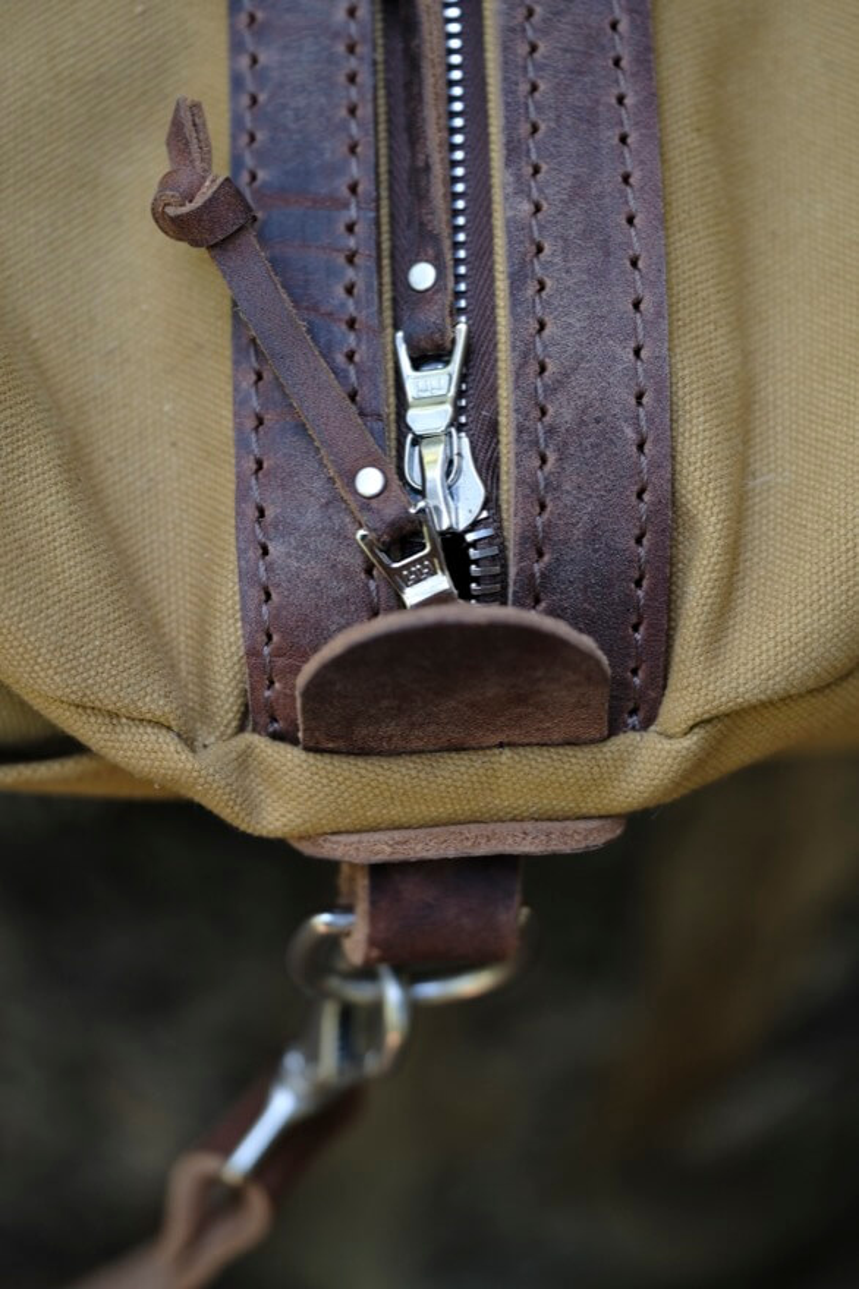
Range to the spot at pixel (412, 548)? 27.4 centimetres
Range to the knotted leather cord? 27.3 centimetres
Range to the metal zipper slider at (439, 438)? 27.7 centimetres
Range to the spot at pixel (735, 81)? 29.9 centimetres
